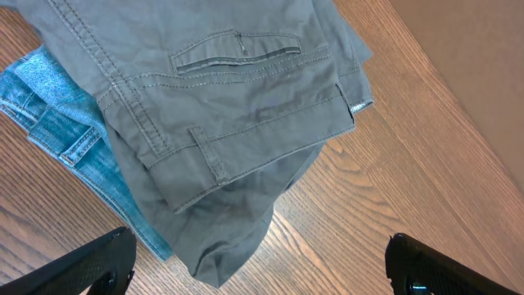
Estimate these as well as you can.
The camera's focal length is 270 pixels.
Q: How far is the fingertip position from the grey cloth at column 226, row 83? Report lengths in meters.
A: about 0.156 m
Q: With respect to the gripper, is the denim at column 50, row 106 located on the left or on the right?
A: left
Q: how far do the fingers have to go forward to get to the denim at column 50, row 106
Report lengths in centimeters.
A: about 12.6 cm
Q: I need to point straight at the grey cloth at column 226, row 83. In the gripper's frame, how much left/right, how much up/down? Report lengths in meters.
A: 0.030 m left and 0.024 m up
